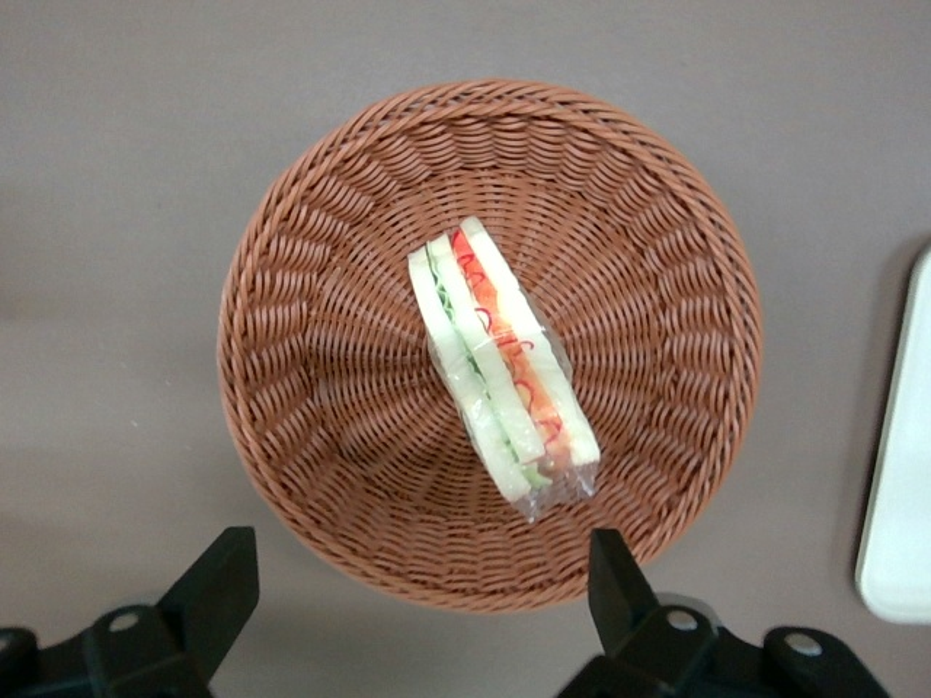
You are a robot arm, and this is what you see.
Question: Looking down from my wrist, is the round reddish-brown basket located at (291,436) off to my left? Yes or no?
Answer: Yes.

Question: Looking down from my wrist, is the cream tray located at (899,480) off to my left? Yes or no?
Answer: No.

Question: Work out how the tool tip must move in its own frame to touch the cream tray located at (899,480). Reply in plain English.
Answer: The hand-frame displacement from the fingertips to the cream tray located at (899,480) is 30.3 centimeters right, 6.6 centimeters down and 20.5 centimeters forward.

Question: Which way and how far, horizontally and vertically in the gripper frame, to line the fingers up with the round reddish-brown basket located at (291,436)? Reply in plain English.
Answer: The gripper should go 9.1 centimeters left and 2.3 centimeters down.

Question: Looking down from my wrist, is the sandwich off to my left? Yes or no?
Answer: No.

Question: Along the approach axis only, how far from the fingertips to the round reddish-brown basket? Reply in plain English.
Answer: Something like 16.7 centimeters.

